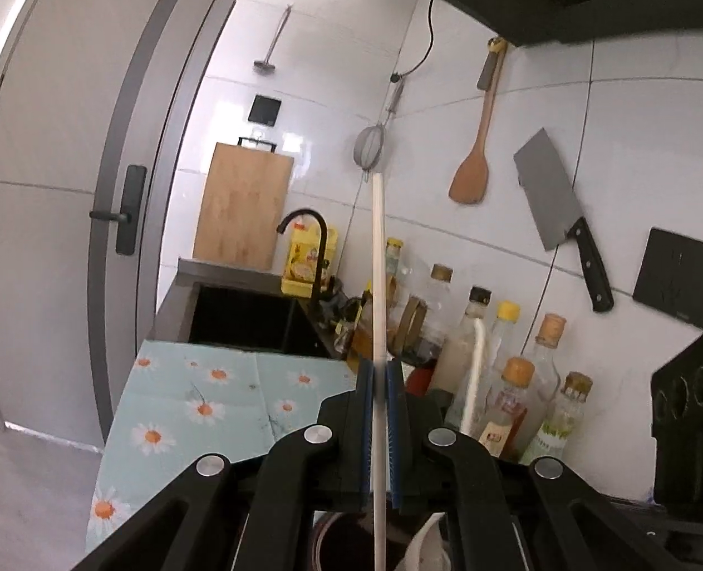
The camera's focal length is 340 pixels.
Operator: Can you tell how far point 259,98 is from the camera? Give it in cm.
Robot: 91.6
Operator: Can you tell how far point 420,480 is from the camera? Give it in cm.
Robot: 6.8
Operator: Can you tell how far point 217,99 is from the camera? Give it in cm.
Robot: 87.9
